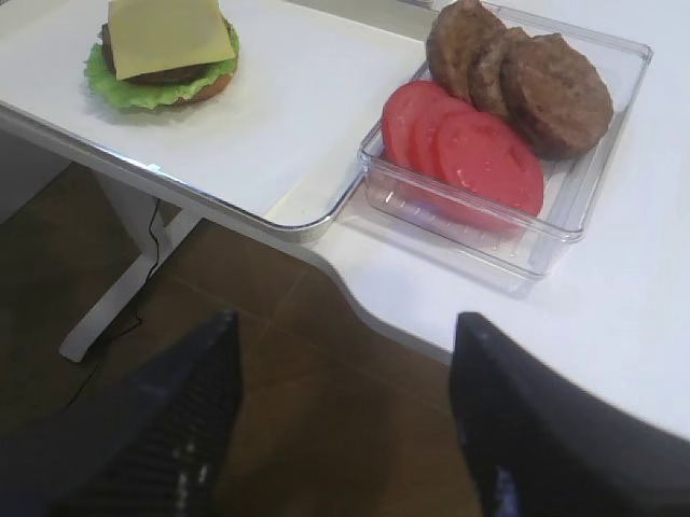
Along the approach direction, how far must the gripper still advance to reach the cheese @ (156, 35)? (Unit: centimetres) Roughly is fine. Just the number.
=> 31
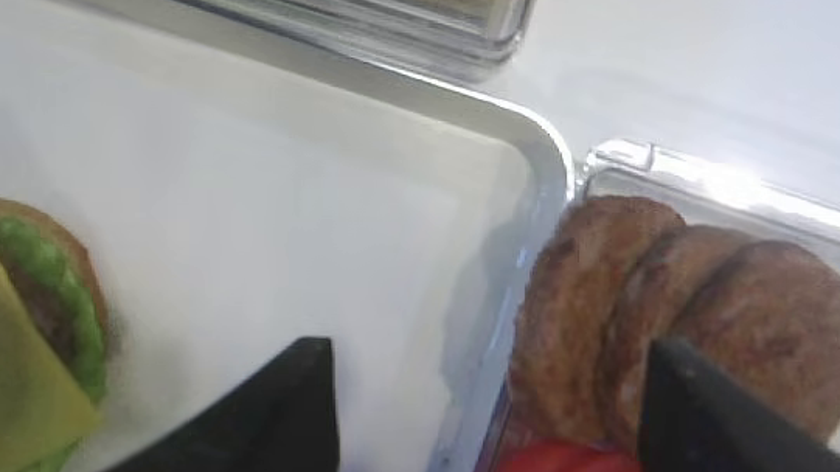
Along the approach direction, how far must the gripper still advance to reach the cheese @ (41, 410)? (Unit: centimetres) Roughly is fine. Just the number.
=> 11
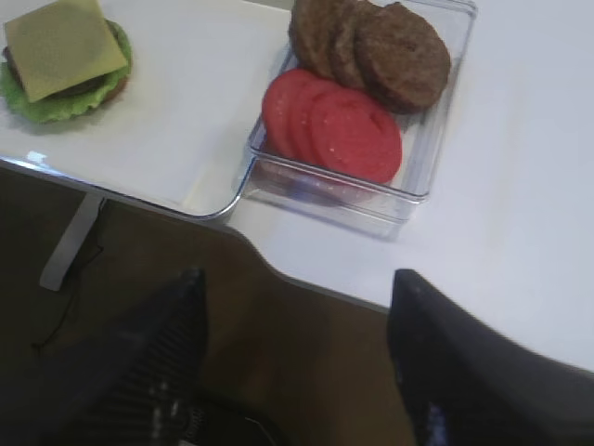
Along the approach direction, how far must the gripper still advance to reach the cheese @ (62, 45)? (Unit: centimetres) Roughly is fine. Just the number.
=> 30
